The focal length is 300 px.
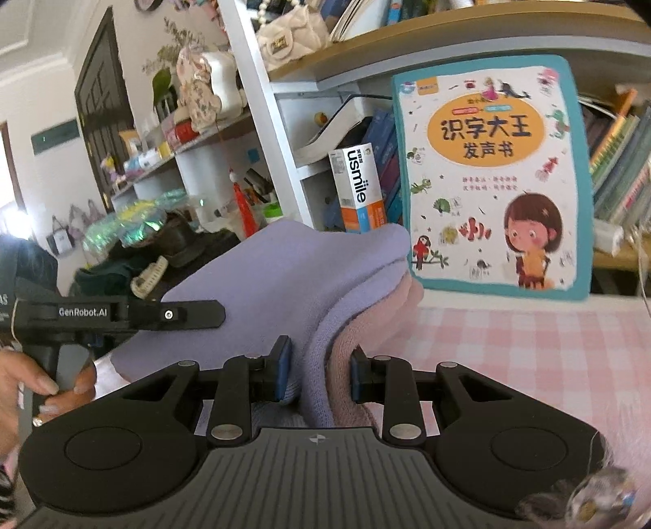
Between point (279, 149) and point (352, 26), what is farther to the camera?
point (279, 149)

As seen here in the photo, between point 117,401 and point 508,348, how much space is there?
11.33 inches

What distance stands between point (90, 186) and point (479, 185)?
8.664 ft

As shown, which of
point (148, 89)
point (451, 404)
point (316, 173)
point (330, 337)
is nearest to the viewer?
point (451, 404)

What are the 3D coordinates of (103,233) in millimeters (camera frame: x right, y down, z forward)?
(-497, -90, 584)

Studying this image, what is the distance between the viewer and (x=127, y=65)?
1.036 metres

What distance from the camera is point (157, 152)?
78.6 cm

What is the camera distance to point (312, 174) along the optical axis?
47.2 cm

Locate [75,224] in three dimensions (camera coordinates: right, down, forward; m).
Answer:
(-1.904, -0.377, 1.843)

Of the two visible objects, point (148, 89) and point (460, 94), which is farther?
point (148, 89)

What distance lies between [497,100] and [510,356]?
0.275 metres

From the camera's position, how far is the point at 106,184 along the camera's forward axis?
1.847 metres

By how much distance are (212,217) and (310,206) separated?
15.86 inches

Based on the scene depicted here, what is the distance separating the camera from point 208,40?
0.565 meters

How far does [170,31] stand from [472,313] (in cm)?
91.9

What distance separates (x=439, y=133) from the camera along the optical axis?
31.6 cm

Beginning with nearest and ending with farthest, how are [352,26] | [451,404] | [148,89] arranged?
[451,404]
[352,26]
[148,89]

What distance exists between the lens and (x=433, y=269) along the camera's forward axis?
0.355m

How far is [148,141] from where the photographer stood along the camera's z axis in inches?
43.88

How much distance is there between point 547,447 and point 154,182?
3.969ft

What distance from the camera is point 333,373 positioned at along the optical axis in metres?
0.117

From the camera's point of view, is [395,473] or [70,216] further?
[70,216]

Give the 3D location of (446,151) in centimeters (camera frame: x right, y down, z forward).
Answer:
(15.5, -14.1, 31.6)
